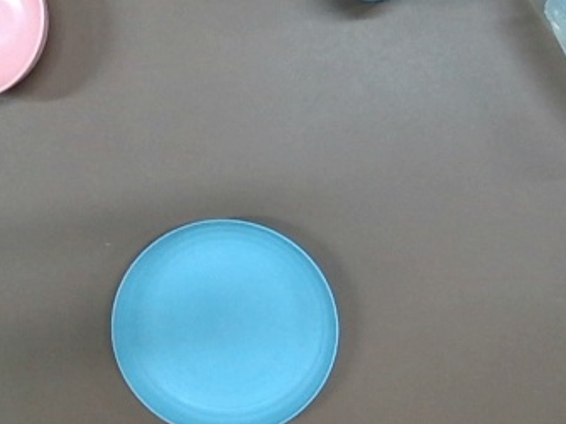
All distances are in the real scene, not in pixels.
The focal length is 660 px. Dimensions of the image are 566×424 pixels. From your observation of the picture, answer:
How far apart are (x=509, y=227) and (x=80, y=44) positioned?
40.7cm

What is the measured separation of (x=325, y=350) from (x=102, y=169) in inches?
10.01

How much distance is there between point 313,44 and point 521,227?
243 millimetres

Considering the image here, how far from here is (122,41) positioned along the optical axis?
0.563 m

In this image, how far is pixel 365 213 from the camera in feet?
1.897

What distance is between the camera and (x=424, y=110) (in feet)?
1.852

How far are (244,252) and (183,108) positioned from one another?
0.136 metres

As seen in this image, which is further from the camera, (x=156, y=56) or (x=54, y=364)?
(x=54, y=364)

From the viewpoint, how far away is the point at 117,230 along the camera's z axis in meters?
0.586

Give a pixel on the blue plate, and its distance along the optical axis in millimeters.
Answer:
(225,328), 592 millimeters

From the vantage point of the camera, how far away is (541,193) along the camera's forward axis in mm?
571

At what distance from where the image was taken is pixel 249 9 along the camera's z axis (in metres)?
0.557

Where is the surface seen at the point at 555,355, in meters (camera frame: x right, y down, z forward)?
(0.248, 0.131, 0.591)

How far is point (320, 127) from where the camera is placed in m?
0.569

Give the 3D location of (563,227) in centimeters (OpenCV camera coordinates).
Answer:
(24.9, 1.4, 57.5)

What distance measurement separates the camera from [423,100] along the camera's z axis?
1.848 feet
